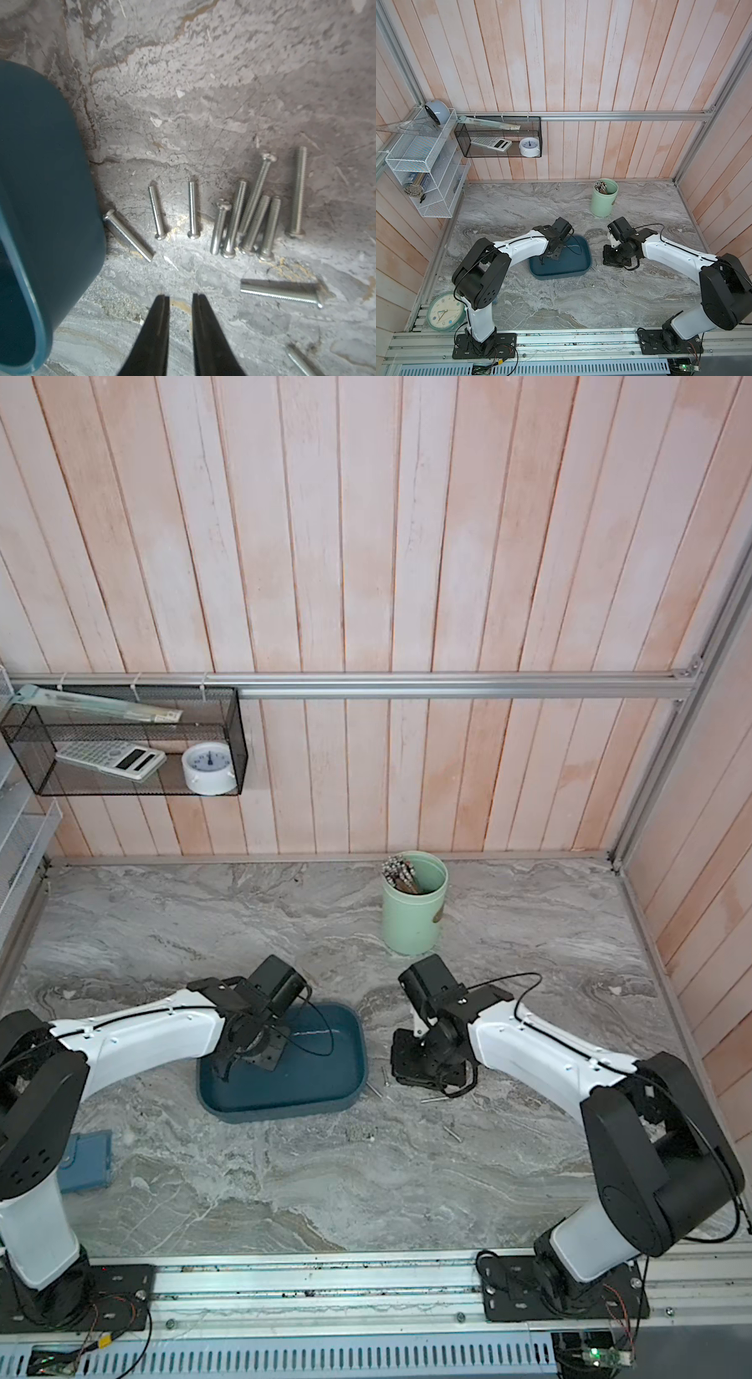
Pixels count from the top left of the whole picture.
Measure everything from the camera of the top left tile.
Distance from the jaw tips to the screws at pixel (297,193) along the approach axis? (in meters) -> 0.029
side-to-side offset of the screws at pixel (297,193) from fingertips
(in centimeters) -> right by 5.6
